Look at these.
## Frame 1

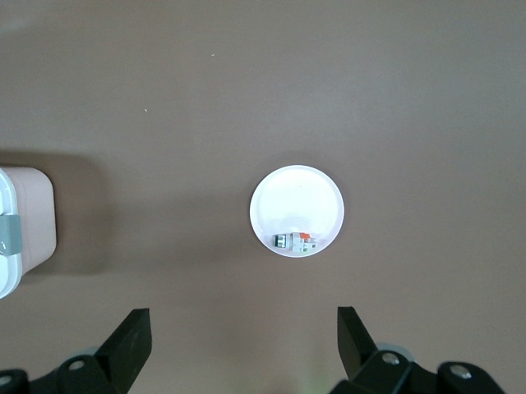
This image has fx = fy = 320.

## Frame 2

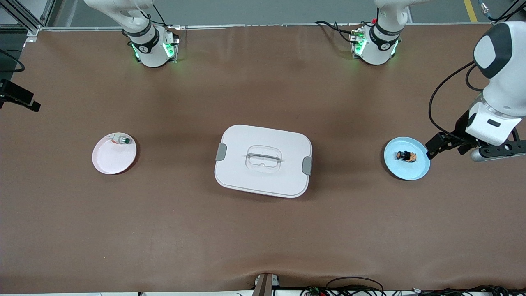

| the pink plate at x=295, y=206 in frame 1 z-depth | 641mm |
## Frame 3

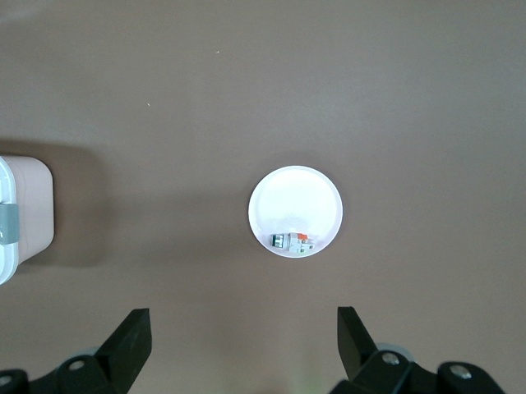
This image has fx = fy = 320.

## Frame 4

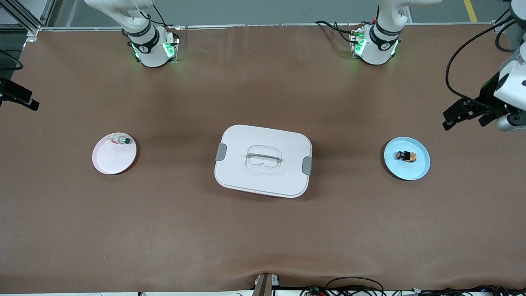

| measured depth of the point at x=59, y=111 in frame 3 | 624mm |
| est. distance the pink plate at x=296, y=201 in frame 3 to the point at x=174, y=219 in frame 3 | 253mm |
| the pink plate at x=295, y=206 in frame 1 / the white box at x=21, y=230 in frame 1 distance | 481mm |
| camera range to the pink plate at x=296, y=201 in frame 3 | 639mm |
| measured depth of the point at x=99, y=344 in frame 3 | 702mm |
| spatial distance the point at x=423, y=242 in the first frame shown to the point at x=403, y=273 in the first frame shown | 76mm |
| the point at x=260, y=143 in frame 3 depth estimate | 625mm |
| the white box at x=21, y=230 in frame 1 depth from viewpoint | 523mm |
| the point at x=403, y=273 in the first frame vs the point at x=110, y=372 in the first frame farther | the point at x=403, y=273 in the first frame |
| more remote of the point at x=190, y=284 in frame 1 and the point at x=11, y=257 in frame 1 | the point at x=190, y=284 in frame 1 |
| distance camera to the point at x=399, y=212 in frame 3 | 638mm |
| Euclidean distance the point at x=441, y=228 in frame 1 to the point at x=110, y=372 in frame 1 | 671mm |
